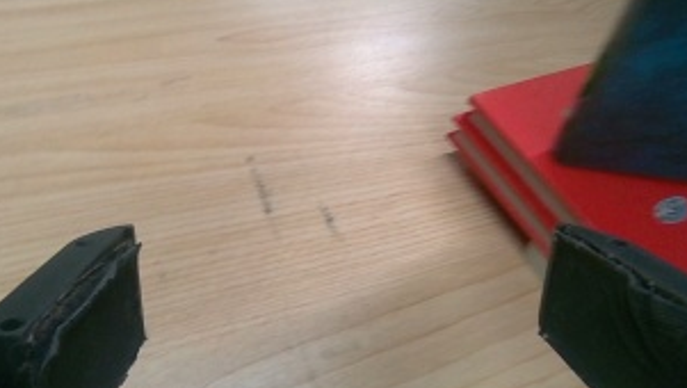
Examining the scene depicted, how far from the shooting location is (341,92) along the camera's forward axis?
0.774 ft

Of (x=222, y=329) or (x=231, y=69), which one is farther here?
(x=231, y=69)

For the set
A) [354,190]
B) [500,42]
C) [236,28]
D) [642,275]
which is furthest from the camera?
[500,42]

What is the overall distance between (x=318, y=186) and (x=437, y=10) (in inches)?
6.11

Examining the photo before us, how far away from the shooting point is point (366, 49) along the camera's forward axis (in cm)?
26.1

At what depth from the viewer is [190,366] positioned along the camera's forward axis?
143 mm

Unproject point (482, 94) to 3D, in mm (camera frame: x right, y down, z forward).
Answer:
(52, -37, 197)

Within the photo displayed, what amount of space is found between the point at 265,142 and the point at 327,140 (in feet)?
0.087

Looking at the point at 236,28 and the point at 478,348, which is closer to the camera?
the point at 478,348

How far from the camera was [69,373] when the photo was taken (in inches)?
2.54

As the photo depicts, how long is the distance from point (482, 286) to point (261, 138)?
0.105 metres

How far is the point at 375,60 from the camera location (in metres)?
0.256

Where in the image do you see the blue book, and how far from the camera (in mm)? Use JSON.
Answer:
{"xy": [681, 74], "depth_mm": 152}

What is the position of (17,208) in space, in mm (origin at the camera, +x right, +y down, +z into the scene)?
(-117, 5, 165)

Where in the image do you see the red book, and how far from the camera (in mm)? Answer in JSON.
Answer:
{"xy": [637, 192], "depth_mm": 176}

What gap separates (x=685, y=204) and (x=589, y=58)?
0.138 meters

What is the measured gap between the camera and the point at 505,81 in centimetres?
26.4

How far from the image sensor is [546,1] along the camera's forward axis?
32.4 centimetres

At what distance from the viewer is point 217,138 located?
0.669 feet
